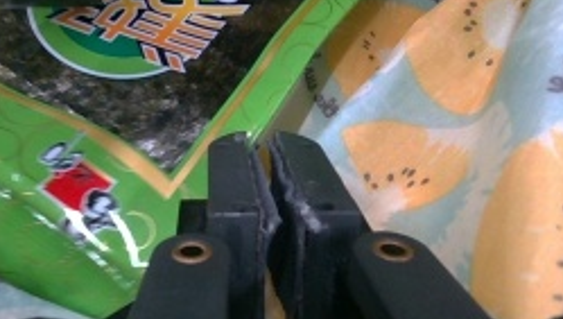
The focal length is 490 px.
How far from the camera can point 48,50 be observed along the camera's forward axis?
116mm

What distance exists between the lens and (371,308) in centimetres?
6.3

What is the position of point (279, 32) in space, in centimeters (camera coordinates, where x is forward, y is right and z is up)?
(13.3, -0.1, 3.5)

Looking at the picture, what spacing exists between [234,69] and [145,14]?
0.028 metres

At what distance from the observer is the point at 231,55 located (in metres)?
0.128

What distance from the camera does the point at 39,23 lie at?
11.7cm

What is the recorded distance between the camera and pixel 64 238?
0.104m

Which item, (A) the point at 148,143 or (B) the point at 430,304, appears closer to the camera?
(B) the point at 430,304

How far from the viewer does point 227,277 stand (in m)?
0.063

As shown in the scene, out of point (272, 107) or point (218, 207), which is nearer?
point (218, 207)

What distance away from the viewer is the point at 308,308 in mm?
75

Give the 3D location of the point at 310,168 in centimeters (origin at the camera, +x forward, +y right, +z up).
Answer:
(8.8, 0.5, -0.2)

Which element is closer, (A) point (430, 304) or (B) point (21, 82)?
(A) point (430, 304)

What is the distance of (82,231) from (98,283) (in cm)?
1.2

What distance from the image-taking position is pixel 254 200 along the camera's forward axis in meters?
0.078
